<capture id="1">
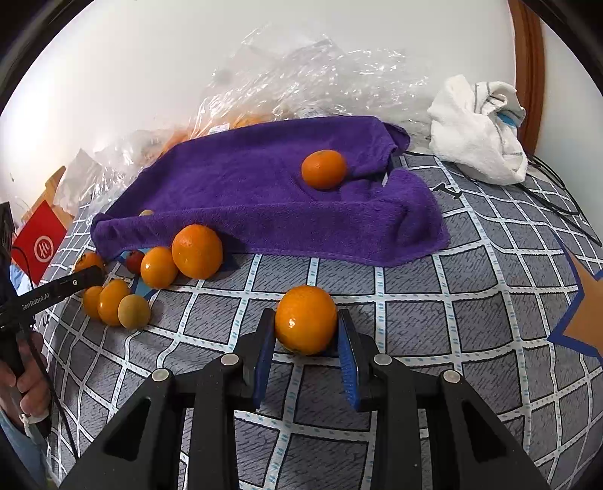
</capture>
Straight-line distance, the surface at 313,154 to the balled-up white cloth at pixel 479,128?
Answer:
~177 millimetres.
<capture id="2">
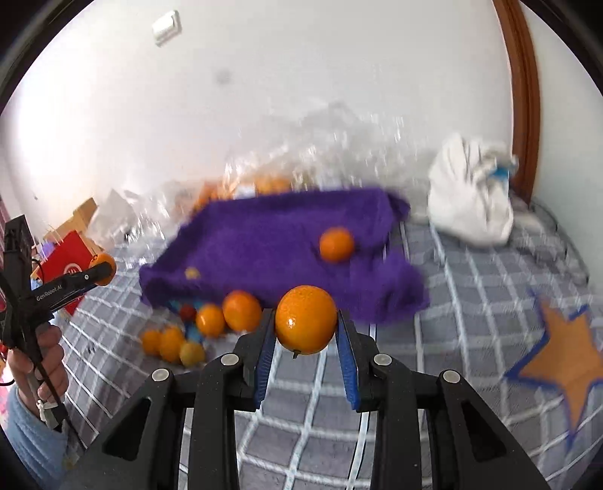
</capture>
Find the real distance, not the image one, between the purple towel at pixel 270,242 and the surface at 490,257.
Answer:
~308 millimetres.
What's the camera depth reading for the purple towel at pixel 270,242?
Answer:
~338 millimetres.
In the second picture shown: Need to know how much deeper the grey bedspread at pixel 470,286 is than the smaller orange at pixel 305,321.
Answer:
~102 millimetres.
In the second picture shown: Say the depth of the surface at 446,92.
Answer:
~329 millimetres.
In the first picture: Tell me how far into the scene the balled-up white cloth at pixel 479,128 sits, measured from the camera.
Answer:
~160 millimetres.
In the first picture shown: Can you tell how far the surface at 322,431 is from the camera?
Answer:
~86 millimetres.
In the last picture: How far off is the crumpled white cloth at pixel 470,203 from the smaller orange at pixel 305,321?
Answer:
~250 millimetres.
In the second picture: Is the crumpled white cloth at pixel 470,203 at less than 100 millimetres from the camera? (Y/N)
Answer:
N.
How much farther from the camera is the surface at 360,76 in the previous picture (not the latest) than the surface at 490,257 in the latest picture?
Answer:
66 millimetres.
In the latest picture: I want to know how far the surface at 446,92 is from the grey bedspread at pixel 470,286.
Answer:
~412 millimetres.
